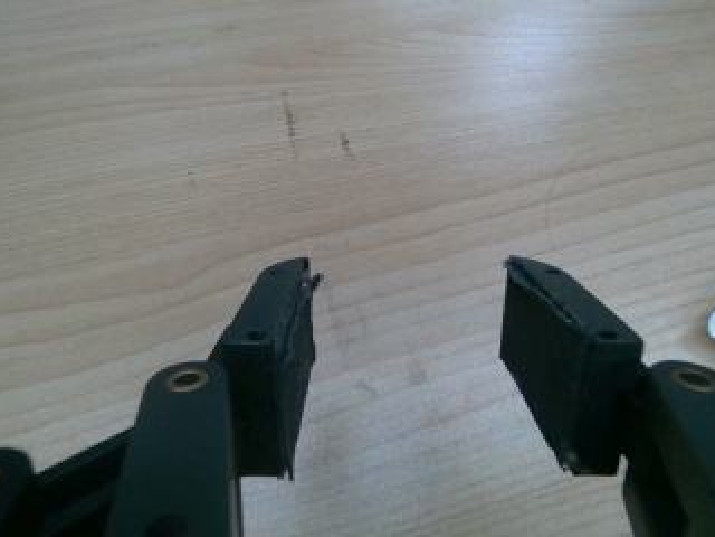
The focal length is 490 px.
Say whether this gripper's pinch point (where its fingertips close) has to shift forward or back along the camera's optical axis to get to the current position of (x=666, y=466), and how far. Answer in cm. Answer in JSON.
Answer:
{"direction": "back", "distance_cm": 5.2}

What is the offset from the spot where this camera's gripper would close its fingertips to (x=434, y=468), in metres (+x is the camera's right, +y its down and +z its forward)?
(0.012, 0.049, 0.023)

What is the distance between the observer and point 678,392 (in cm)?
6.6

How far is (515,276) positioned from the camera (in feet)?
0.331

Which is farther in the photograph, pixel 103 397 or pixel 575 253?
pixel 575 253

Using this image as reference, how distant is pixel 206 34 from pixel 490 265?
183 mm

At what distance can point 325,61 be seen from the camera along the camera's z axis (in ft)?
0.756

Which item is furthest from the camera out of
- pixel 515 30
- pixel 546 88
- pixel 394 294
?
pixel 515 30

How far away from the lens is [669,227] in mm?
178

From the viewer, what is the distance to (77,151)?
20.3 centimetres

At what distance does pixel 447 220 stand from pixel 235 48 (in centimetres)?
14.1

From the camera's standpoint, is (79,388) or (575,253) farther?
(575,253)

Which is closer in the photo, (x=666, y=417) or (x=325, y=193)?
(x=666, y=417)

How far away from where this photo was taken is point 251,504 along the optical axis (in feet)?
0.435

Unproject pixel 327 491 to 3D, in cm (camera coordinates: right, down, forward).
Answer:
(-0.8, 6.2, 13.4)

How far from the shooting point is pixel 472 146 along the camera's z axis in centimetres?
20.1

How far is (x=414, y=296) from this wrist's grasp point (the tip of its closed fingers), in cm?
5.3

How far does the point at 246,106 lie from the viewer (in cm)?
21.5

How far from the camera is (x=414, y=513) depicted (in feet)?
0.430

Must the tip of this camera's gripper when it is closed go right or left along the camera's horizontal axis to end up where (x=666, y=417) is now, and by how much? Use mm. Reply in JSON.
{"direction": "right", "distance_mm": 31}

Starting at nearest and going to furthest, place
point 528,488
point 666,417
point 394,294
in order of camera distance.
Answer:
point 666,417 → point 528,488 → point 394,294

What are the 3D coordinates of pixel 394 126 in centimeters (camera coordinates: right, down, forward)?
(1.6, -6.1, 20.7)

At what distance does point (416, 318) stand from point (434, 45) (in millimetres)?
146

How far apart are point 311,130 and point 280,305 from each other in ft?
0.454

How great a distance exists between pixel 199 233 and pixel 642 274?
0.159 meters

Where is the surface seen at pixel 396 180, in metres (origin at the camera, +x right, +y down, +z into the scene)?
(0.015, -0.035, 0.192)

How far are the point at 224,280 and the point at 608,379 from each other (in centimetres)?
12.9
